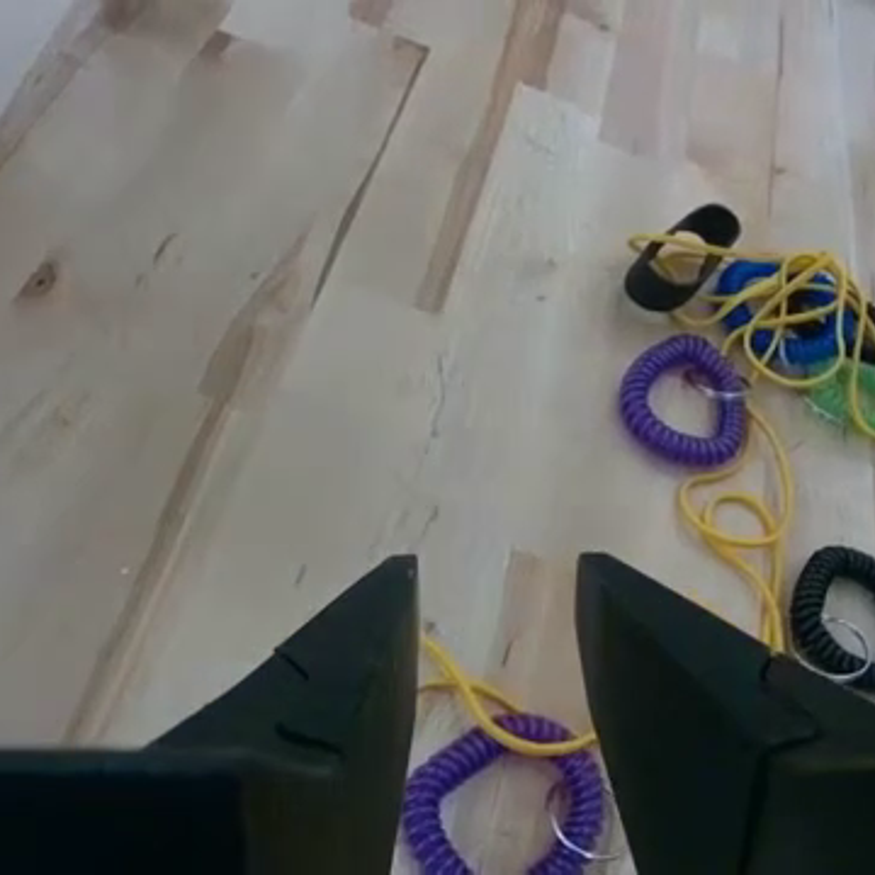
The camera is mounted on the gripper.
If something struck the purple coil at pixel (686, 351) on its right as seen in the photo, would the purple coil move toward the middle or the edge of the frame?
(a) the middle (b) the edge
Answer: a
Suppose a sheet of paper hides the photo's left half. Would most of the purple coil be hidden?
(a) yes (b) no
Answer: b
